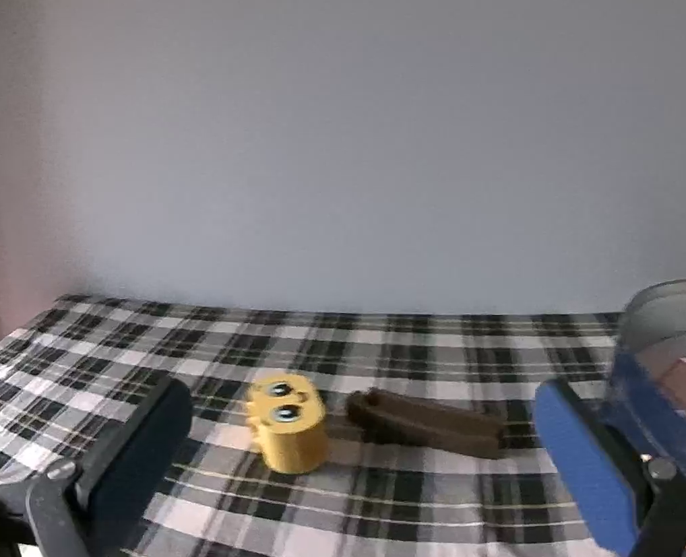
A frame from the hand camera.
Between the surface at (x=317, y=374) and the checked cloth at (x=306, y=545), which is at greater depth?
The surface at (x=317, y=374)

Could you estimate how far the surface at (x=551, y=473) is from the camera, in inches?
7.7 in

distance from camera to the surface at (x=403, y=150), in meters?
0.345 m

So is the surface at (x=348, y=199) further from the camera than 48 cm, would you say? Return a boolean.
False

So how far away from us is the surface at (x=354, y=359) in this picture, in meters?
0.328 m

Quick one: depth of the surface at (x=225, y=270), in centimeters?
41.9 cm

